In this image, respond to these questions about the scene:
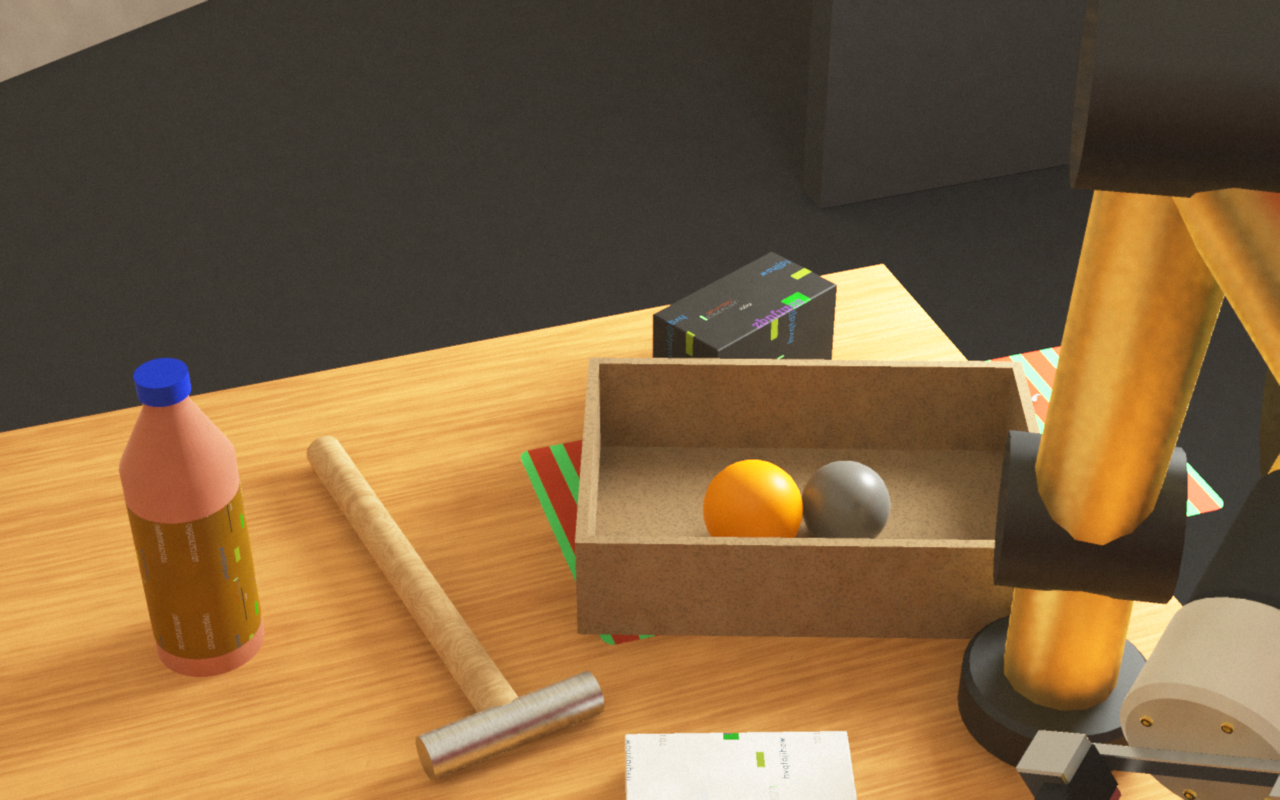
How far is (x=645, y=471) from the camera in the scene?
1291 millimetres

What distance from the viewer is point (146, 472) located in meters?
1.047

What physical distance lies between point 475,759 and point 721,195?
7.707 feet

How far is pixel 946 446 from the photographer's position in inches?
51.53

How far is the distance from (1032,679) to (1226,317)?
2.091 m

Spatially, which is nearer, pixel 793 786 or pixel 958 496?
pixel 793 786

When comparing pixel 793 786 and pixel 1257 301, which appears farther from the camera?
pixel 793 786

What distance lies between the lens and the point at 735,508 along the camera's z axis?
1.176 metres

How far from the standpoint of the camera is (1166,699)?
0.676 metres

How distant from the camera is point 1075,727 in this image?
3.432 ft

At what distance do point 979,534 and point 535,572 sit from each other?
0.299 metres

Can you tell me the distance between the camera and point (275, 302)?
3035mm

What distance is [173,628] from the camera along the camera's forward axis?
1.109m

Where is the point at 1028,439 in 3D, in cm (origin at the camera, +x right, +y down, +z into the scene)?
(21.2, 2.2, 100.3)

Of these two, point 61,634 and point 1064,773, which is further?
point 61,634

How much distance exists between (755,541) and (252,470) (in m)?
0.391

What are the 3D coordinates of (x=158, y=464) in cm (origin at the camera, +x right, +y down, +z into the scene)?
(-27.4, 3.7, 104.5)
